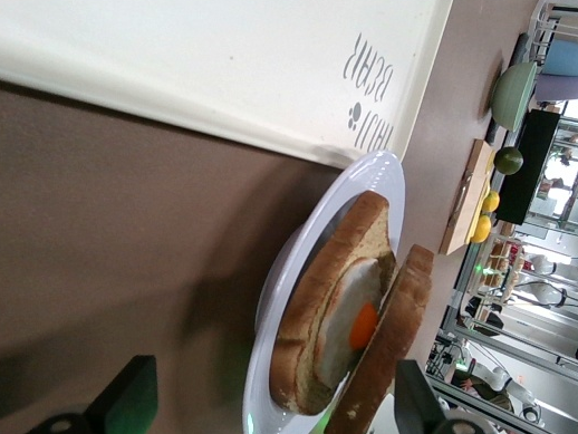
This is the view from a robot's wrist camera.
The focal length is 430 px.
How much further along its pointing direction must the tool tip go to reach the level of the plate at (273, 430)?
A) 16 centimeters
B) 10 centimeters
B) 10 centimeters
sideways + vertical offset from gripper axis to the plate at (273, 430)
A) left by 1 centimeter, then down by 8 centimeters
B) left by 1 centimeter, then up by 8 centimeters
A) left by 1 centimeter, then down by 8 centimeters
